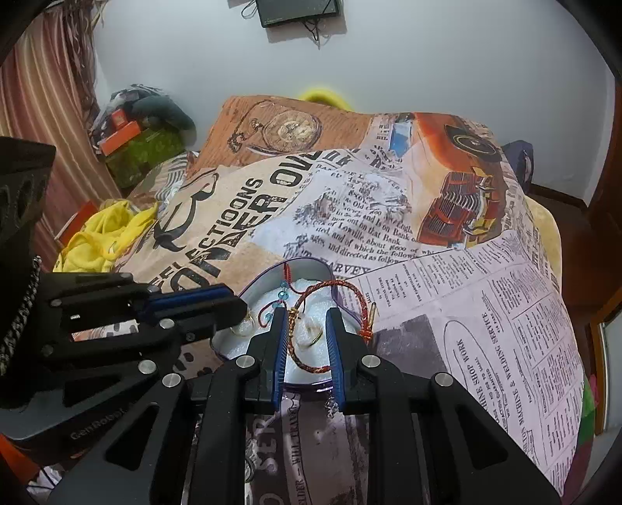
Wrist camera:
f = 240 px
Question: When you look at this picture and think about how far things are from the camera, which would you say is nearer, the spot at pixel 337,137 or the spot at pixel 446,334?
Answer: spot at pixel 446,334

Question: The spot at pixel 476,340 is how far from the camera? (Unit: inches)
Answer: 5.2

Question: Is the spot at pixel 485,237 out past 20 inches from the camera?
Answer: No

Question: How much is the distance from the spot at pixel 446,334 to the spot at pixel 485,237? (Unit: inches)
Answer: 5.6

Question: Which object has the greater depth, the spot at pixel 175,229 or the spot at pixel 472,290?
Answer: spot at pixel 175,229

